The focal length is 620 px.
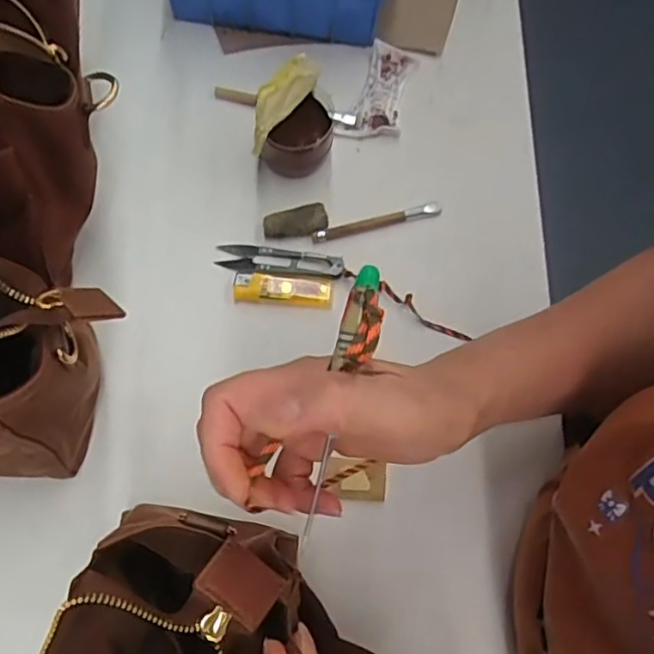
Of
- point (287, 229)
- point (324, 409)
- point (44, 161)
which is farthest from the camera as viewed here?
point (287, 229)

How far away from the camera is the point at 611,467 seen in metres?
0.27

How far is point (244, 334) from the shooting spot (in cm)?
49.0

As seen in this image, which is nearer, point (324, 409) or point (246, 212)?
point (324, 409)

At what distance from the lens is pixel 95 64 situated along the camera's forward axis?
553 millimetres

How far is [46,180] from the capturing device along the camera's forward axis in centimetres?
41.3

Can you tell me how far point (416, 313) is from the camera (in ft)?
1.64

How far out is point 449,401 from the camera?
0.25m

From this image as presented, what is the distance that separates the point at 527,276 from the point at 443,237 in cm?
7.6

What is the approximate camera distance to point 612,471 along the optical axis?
0.27m

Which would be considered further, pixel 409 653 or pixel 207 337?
pixel 207 337

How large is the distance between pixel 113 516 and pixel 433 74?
0.48 m

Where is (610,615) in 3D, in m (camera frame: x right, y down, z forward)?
(0.126, 0.129, 0.266)

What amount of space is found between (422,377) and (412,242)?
285mm

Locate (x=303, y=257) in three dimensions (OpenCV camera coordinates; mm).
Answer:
(-20, -55, 510)

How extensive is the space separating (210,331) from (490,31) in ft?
1.35

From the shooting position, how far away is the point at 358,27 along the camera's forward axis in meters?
0.57

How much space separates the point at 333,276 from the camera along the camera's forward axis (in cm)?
50.4

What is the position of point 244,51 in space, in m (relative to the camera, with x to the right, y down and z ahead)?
(-0.076, -0.248, 0.585)

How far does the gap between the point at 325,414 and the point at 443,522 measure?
0.26m

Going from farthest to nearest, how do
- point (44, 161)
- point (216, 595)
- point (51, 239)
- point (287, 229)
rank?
point (287, 229) > point (51, 239) > point (44, 161) > point (216, 595)

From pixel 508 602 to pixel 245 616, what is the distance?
9.97 inches

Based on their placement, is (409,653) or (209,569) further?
(409,653)
